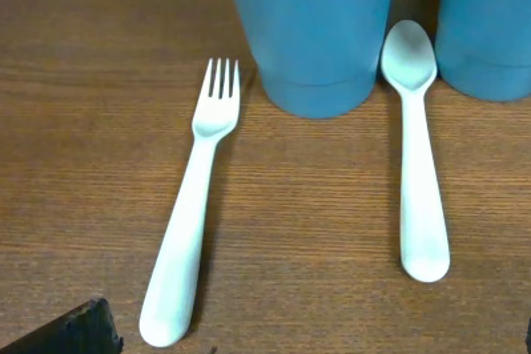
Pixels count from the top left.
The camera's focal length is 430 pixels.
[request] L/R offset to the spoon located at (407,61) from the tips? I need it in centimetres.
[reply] 4.8 right
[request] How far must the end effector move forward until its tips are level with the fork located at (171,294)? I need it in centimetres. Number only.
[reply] 7.5
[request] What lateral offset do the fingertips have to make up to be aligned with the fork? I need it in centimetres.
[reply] 6.8 left
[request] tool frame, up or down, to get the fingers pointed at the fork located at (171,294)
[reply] down
